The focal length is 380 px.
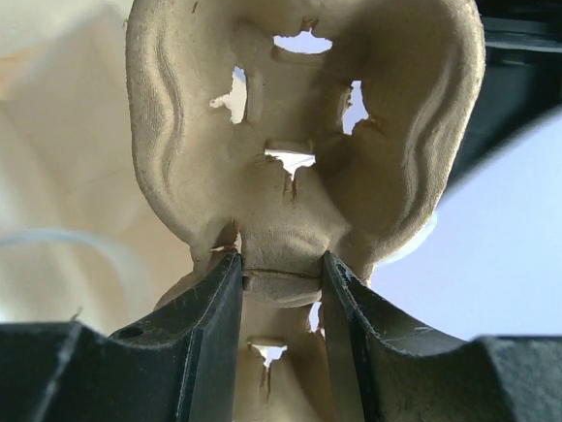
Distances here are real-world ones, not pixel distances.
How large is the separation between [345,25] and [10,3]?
0.413 meters

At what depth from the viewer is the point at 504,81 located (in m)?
0.150

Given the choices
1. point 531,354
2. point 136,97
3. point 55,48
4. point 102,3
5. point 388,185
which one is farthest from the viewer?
point 102,3

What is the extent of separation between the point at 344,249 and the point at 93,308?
0.380 m

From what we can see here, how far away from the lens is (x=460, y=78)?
11.1 centimetres

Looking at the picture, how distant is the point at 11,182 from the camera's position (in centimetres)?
36.1

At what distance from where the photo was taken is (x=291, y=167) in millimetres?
156

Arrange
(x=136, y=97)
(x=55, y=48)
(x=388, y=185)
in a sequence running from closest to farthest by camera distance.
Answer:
(x=136, y=97) < (x=388, y=185) < (x=55, y=48)

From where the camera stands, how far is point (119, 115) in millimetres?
488

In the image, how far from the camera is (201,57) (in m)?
0.124

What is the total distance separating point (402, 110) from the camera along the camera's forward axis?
0.125 metres

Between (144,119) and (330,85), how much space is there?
70 millimetres

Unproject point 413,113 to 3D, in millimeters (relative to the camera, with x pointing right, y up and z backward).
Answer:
(42, 31, -121)

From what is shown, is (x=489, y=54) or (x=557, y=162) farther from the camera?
(x=557, y=162)

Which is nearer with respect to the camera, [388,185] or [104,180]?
[388,185]

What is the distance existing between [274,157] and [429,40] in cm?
7.0

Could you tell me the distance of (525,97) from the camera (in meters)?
0.150

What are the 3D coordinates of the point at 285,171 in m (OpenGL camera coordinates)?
(0.002, 0.016, -0.154)

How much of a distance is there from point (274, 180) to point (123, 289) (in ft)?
1.258

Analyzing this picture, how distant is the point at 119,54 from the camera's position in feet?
1.631

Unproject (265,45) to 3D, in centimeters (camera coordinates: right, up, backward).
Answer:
(-0.5, 5.9, -13.6)

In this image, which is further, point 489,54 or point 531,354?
point 489,54

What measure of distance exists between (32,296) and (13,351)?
406 millimetres
